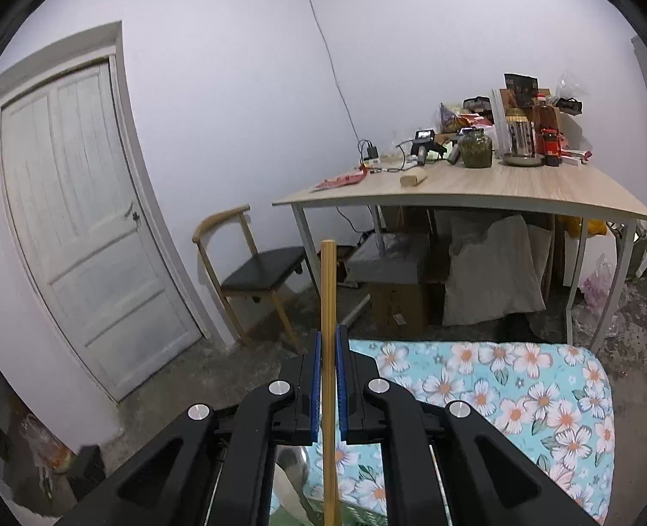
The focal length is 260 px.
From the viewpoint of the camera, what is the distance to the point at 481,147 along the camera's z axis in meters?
0.719

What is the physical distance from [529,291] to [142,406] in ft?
6.911

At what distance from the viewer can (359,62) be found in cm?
164.9

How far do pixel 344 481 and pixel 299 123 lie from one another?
1882 millimetres

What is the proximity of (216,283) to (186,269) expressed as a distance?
204 mm

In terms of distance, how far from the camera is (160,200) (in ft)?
3.508

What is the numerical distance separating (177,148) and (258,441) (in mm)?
1399

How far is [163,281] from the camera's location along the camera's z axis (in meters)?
1.355

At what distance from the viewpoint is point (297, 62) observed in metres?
1.548

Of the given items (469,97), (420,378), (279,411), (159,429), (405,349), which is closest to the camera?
(279,411)

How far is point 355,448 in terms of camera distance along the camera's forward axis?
0.309 meters

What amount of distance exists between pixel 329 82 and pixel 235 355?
7.001 ft

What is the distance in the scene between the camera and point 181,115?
1.058m

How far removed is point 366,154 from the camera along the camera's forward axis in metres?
1.312

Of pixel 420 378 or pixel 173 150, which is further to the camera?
pixel 173 150

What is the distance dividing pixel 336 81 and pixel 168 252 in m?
1.871

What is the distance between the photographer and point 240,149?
4.426 feet

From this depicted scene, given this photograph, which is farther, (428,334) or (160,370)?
(160,370)

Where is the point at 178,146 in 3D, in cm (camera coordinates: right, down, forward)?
(-72.8, -58.9, 108.3)

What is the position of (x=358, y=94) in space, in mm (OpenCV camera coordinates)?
(281, -1394, 1829)

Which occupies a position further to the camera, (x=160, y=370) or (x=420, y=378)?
(x=160, y=370)

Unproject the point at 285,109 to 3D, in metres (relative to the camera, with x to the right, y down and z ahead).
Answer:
(-0.257, -1.035, 1.541)

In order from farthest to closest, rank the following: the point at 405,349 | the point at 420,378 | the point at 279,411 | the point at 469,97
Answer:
the point at 469,97
the point at 405,349
the point at 420,378
the point at 279,411
